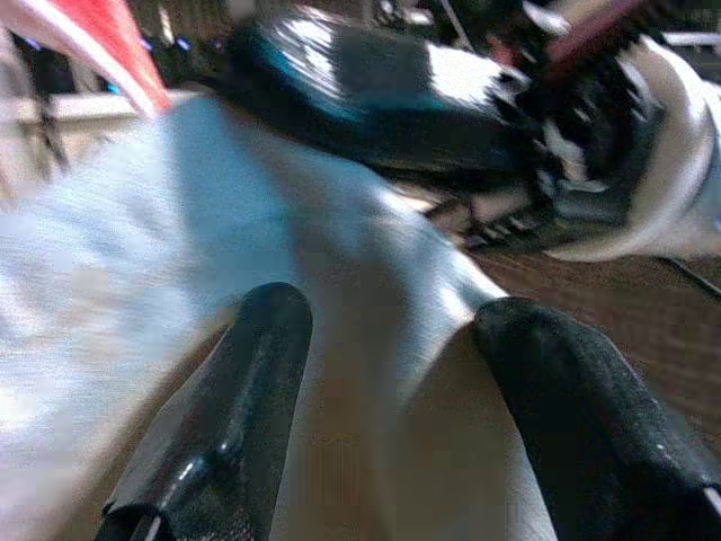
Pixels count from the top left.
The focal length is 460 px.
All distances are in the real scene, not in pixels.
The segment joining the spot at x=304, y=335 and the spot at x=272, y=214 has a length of 1.2 inches.
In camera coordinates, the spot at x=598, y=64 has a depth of 4.0 inches.
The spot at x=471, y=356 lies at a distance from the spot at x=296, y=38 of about 2.9 inches.
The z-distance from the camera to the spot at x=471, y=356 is 3.9 inches.
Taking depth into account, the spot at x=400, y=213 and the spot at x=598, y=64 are 2.2 inches apart.
